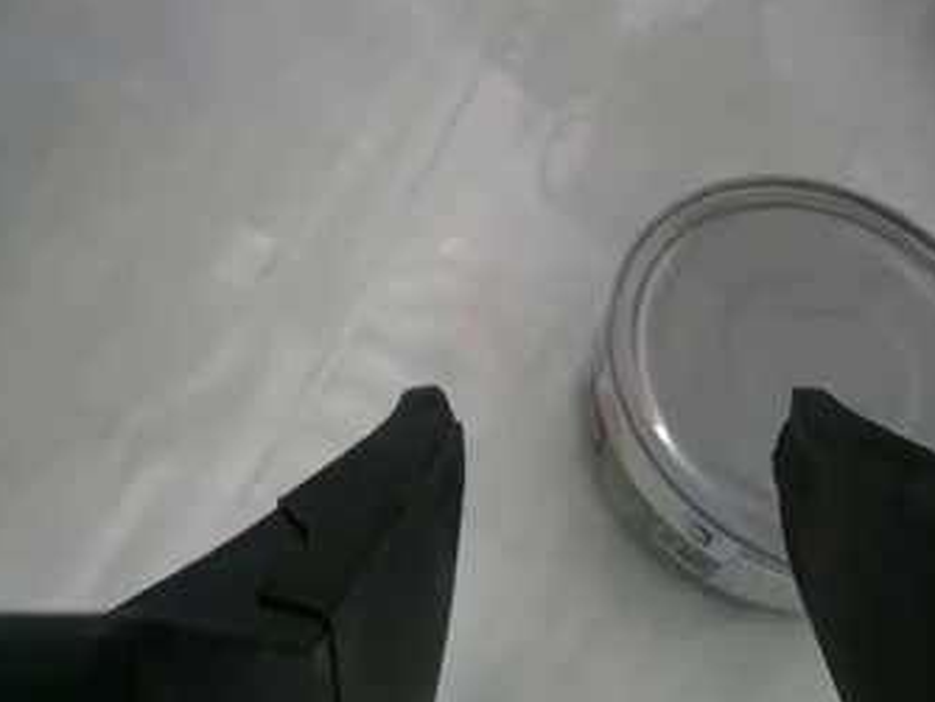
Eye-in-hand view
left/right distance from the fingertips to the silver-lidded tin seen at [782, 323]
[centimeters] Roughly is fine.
right by 4 cm
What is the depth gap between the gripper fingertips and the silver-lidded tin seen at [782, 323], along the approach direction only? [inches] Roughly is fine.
3 in
